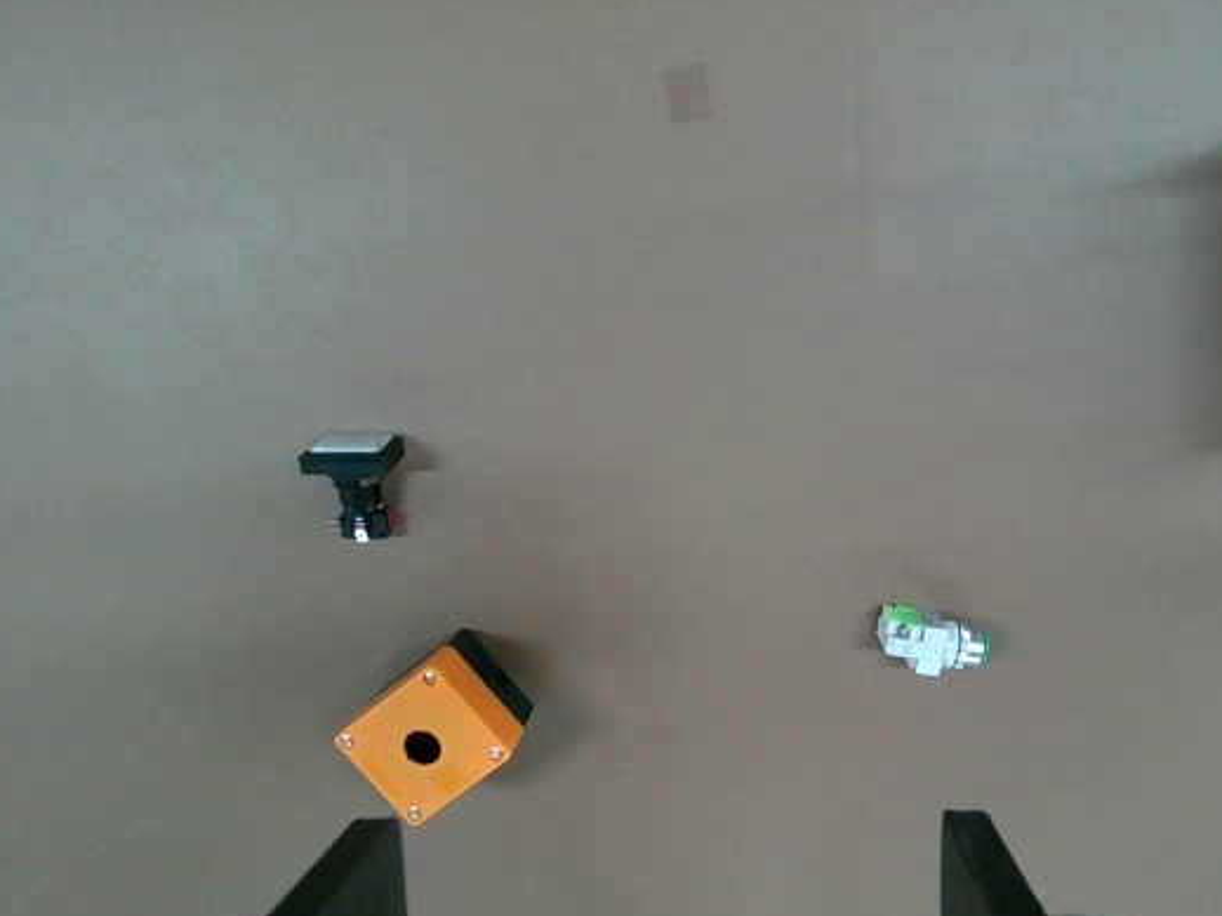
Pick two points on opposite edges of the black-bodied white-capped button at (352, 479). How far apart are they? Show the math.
Physical size ≈ 6.4 cm
Edges: (352, 434), (352, 540)
Apparent size = 540 - 434 = 106 px
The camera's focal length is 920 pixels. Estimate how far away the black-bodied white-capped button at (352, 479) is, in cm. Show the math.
Depth = focal length * physical size / apparent size = 920 * 6.4 / 106 = 55.5 cm
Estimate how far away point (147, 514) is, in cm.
55.5
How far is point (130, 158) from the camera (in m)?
0.51
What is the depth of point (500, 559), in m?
0.56
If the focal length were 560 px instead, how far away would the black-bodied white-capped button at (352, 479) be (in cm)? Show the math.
Depth = focal length * physical size / apparent size = 560 * 6.4 / 106 = 33.8 cm
